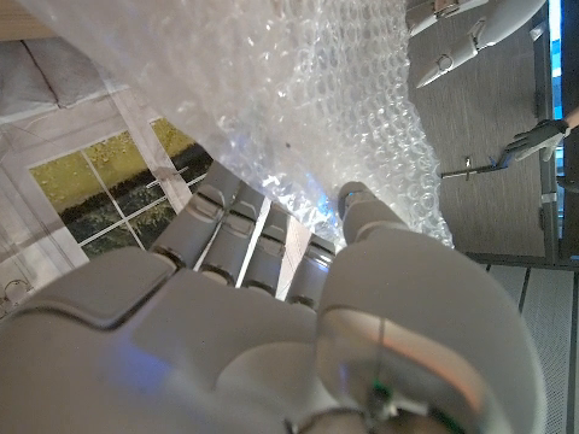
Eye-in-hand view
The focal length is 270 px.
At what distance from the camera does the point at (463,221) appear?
~202 cm
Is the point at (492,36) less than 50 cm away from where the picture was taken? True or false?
True
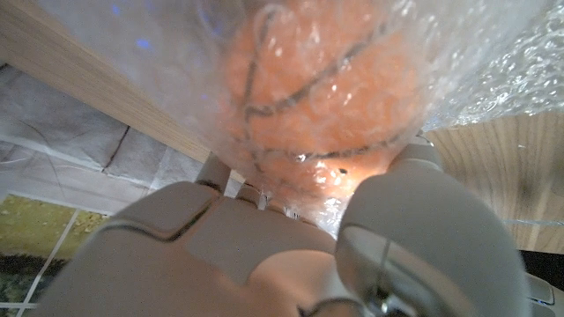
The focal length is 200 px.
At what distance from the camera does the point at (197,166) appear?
~45 cm
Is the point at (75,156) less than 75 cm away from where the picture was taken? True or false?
True
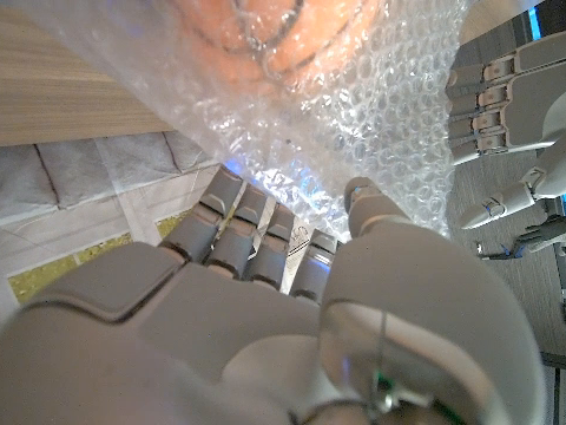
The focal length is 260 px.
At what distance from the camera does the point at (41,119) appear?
~31 cm
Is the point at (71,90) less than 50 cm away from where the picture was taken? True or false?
True
